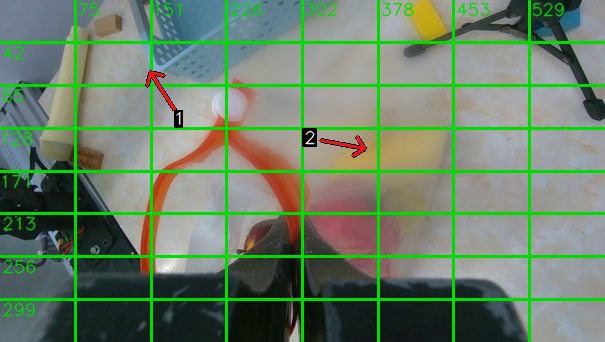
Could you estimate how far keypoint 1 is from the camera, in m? approx. 0.495 m
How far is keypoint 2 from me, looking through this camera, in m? approx. 0.357 m
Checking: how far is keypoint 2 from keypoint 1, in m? approx. 0.371 m
